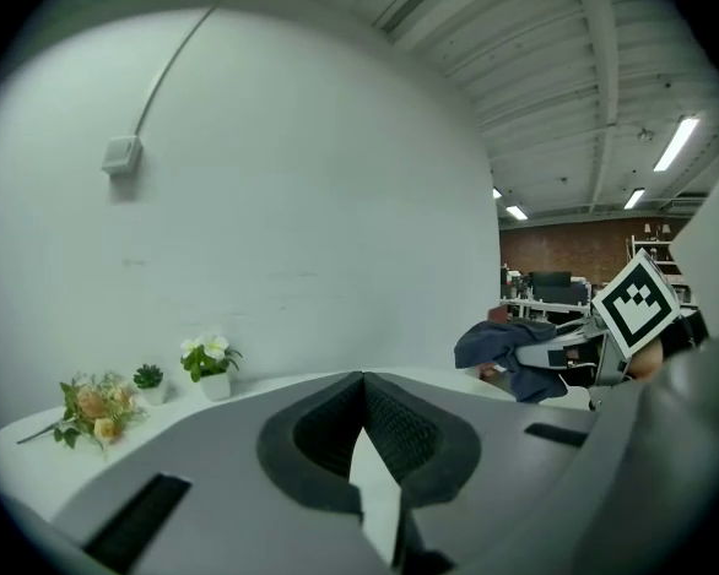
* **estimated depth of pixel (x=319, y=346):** 52.4 centimetres
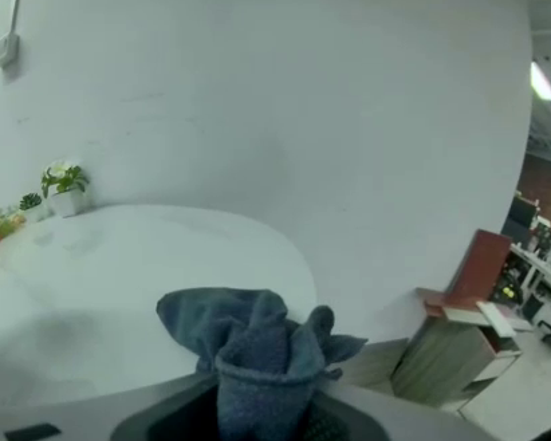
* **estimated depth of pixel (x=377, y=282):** 69.7 centimetres
